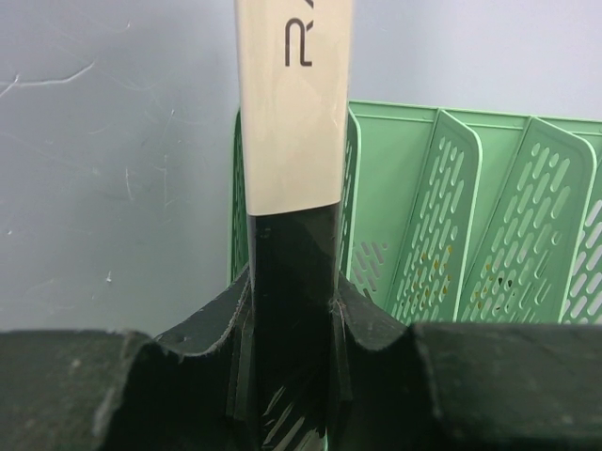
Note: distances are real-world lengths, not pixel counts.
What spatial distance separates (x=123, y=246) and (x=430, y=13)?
1.227 ft

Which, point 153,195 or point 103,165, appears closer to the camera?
point 103,165

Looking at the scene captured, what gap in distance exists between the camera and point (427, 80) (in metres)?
0.410

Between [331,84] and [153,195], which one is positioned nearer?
[331,84]

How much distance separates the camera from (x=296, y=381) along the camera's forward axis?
0.323ft

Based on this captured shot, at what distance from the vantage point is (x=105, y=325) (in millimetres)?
273

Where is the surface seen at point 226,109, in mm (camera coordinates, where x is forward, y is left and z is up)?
(343, 70, 110)

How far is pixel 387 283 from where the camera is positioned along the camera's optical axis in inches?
15.05

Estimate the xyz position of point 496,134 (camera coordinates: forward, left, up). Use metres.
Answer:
(0.302, -0.160, 0.077)

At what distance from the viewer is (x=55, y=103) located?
19.5 centimetres

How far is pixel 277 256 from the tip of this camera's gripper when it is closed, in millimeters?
62

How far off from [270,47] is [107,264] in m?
0.239

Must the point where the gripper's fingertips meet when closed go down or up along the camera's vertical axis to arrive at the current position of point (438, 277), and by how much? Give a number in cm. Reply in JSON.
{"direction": "down", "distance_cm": 2.3}

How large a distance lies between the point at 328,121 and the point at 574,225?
0.273 meters

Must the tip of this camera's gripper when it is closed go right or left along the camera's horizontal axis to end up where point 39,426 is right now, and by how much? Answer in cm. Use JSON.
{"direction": "left", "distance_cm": 1.8}

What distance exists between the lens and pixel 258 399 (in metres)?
0.098

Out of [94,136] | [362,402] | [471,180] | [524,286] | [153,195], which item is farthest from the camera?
[524,286]

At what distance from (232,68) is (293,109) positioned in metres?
0.290

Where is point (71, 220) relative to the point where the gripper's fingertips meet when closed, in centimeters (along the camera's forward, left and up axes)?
(7.5, 13.8, 2.3)

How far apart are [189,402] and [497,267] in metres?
0.344

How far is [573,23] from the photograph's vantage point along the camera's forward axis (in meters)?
0.346

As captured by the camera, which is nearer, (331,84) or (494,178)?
(331,84)

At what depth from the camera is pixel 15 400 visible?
0.030 m

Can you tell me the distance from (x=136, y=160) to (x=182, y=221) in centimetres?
8.0

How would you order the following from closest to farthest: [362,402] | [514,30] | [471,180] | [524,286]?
[362,402] → [471,180] → [524,286] → [514,30]

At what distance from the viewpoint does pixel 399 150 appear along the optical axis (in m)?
0.317

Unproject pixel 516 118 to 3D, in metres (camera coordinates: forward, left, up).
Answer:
(0.295, -0.174, 0.088)
